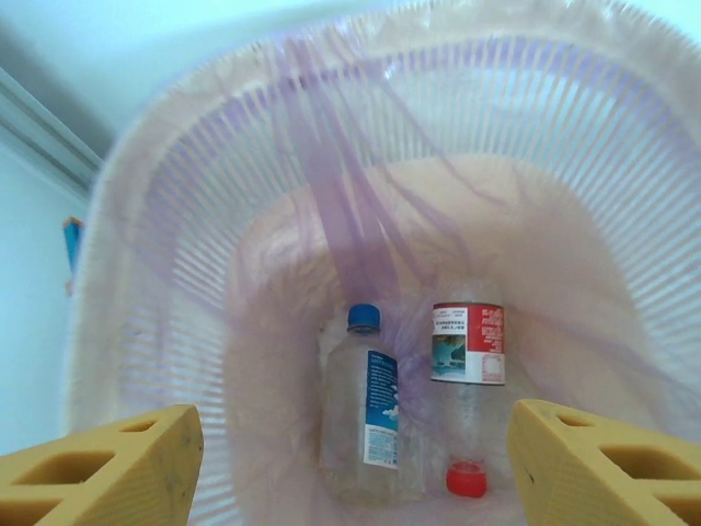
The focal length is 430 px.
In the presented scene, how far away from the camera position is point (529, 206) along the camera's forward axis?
0.271m

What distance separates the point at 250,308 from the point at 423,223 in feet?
0.447

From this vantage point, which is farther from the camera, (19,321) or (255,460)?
(19,321)

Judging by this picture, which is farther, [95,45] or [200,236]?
[95,45]

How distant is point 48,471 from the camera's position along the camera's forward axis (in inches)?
2.72

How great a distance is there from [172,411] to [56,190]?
43.5 centimetres

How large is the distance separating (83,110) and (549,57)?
43.9cm

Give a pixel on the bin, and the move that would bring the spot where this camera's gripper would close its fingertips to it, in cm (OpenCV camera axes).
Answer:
(165, 274), offset (-8.2, -3.0, 9.7)

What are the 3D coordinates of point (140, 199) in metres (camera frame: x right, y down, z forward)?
(-0.087, -0.027, 0.182)

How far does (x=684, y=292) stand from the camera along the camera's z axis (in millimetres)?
186

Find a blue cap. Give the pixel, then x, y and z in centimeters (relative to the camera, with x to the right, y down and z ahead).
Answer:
[364,317], at (1.7, 5.1, 40.7)

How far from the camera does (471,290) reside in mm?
372

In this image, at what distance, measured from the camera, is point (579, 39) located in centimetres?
18.4

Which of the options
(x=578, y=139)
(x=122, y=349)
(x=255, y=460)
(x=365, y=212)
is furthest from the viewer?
(x=365, y=212)

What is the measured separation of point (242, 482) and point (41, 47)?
40.2cm

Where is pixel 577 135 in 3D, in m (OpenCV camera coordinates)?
(0.115, -0.063, 0.211)

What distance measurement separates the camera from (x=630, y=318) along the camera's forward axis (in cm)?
22.6

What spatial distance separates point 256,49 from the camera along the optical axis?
0.641ft

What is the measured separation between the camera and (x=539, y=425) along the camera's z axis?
0.259 ft
